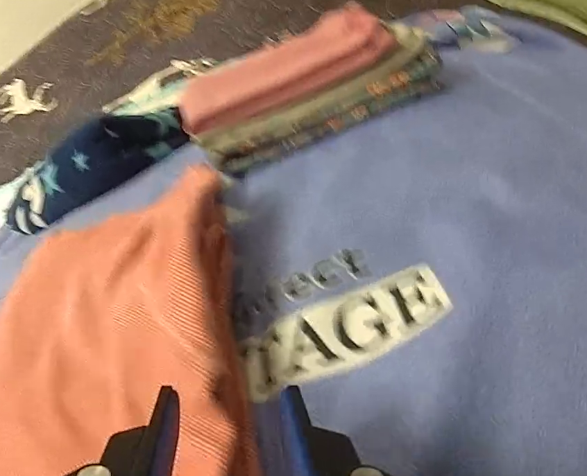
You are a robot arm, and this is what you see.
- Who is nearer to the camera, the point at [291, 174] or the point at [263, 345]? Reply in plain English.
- I'd say the point at [263, 345].
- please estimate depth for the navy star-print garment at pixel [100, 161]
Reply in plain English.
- Roughly 45.2 centimeters.
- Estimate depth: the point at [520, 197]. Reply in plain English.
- That's 20.8 centimeters.
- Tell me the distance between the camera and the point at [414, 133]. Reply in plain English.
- I'd estimate 30.1 centimeters.
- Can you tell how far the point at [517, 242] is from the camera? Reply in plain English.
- 18.4 centimeters from the camera.
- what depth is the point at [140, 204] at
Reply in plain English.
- I'd say 38.3 centimeters.
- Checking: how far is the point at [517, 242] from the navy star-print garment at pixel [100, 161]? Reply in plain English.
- 43.2 centimeters or so.
